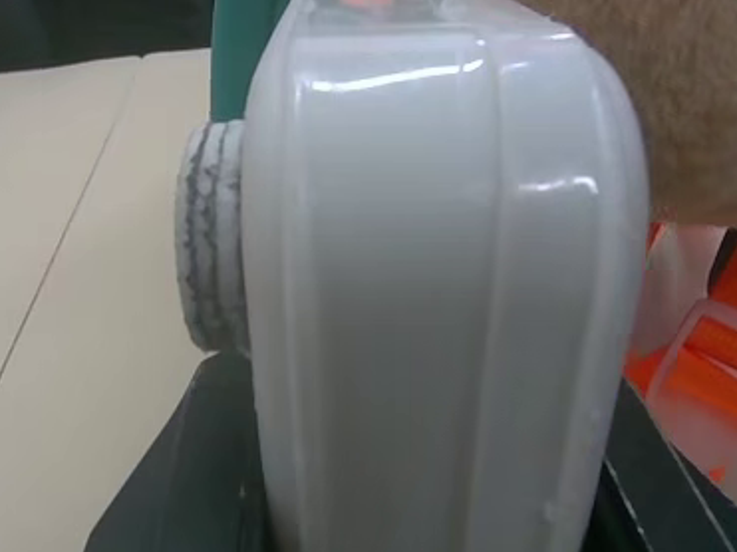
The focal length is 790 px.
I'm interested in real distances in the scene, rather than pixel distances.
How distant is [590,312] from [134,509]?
38 mm

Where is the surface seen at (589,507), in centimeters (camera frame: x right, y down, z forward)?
(1.7, 1.8, 6.2)

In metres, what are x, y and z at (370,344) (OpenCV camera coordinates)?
(0.000, 0.005, 0.056)

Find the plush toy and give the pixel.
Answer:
(674, 4)

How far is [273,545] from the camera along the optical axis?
0.204 feet

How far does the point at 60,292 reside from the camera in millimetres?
427

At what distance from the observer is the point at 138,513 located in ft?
0.196

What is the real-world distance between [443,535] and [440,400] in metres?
0.011

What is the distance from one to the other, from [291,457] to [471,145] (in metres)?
0.026

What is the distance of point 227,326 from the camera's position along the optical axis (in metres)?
0.065

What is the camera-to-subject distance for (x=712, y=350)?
8.24 inches

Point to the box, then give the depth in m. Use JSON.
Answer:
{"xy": [436, 384], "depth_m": 0.057}

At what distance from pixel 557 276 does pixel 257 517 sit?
2.9 centimetres

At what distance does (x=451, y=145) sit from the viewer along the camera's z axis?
0.057 metres

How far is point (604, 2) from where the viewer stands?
9.9 centimetres

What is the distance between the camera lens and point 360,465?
57mm
